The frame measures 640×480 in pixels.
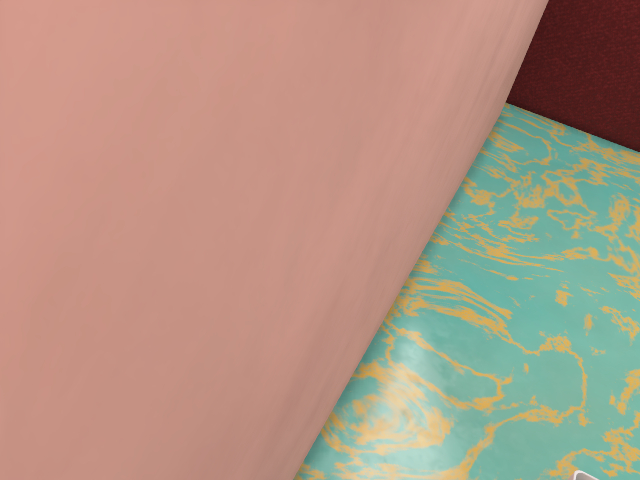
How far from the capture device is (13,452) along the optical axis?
8.57 inches

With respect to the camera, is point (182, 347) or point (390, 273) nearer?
point (182, 347)

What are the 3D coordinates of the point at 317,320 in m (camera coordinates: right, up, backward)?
(-0.003, -0.090, -0.660)

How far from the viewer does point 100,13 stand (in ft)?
0.540

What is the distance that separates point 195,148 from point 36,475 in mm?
148

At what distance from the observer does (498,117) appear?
2423mm

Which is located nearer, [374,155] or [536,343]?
[374,155]

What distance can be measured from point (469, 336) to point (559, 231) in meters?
0.628

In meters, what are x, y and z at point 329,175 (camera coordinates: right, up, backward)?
(0.007, 0.049, -0.451)

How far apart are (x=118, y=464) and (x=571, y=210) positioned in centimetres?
195.1

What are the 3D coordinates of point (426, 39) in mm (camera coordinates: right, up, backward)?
(101, 190, -559)

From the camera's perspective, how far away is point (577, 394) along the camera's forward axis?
1.406 m

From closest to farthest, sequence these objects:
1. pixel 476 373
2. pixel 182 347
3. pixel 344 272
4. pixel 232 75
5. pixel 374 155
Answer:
1. pixel 232 75
2. pixel 182 347
3. pixel 374 155
4. pixel 344 272
5. pixel 476 373

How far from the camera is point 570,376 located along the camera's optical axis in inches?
56.86

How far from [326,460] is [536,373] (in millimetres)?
588

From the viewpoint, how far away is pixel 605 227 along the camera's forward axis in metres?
1.957

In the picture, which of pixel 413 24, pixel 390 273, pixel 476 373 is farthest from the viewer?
pixel 476 373

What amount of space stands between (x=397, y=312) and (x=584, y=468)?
535mm

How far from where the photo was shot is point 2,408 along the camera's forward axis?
20.0 centimetres

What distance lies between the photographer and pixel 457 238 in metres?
1.775

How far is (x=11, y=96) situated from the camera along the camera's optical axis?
0.149 metres

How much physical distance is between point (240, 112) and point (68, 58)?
0.371ft

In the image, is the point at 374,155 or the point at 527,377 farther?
the point at 527,377
